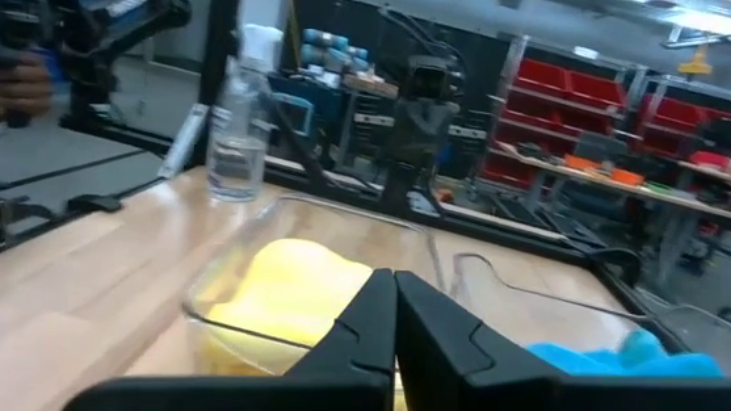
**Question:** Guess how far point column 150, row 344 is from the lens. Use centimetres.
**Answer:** It's 31.9 cm away.

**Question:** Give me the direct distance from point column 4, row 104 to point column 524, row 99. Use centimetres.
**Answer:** roughly 405.7 cm

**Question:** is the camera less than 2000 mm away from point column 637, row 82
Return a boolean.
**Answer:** False

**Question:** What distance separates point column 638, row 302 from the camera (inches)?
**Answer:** Depth: 24.2 in.

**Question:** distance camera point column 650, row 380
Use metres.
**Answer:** Around 0.036 m.

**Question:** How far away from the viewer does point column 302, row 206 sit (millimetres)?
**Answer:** Approximately 674 mm.

